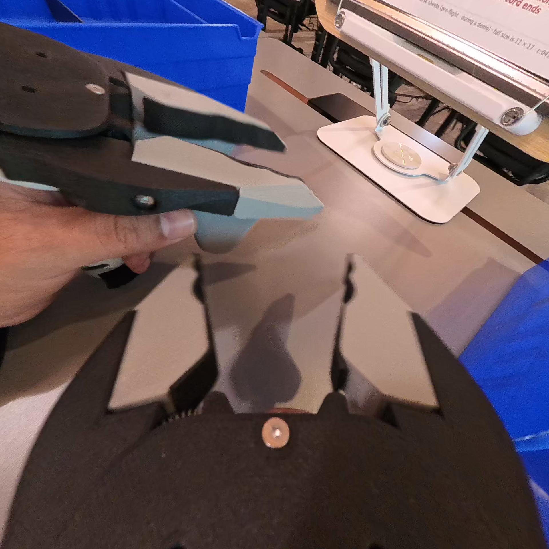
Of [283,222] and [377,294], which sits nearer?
[377,294]

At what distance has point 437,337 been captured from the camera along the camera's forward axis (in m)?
0.078

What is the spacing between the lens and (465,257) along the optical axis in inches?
10.37

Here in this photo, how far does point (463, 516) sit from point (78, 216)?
137mm

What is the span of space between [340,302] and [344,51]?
2401 millimetres

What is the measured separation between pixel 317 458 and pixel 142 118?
0.158 meters

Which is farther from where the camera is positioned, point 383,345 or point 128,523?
point 383,345

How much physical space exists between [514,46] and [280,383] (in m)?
0.296

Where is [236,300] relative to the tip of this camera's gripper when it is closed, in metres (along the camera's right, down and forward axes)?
(-0.030, 0.035, 0.032)

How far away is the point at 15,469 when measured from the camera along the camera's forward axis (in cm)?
11.6

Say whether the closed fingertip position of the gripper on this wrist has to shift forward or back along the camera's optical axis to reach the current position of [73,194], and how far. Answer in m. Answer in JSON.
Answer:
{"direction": "back", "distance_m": 0.076}

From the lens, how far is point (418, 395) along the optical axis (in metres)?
0.061

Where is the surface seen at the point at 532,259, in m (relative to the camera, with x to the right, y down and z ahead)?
(0.319, -0.019, 0.285)

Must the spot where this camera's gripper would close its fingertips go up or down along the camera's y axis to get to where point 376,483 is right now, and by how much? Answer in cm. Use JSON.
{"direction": "down", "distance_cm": 5.3}

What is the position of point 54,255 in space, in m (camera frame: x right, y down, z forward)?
(-0.087, -0.007, 0.091)

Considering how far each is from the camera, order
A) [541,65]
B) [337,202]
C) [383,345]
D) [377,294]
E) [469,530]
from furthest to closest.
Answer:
[337,202] > [541,65] > [377,294] > [383,345] > [469,530]

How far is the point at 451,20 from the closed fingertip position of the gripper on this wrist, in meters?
0.242

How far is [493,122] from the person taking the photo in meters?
0.183

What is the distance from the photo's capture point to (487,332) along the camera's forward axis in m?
0.188

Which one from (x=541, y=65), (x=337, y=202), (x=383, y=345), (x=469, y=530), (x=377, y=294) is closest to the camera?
(x=469, y=530)

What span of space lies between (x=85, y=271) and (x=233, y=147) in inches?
5.67

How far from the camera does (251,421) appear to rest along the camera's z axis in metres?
0.052

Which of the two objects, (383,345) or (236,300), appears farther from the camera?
(236,300)

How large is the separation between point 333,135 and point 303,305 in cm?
29.3

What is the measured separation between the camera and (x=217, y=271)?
0.640 feet

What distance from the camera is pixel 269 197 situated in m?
0.112

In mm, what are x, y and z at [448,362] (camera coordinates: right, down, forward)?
(52, 27, 69)
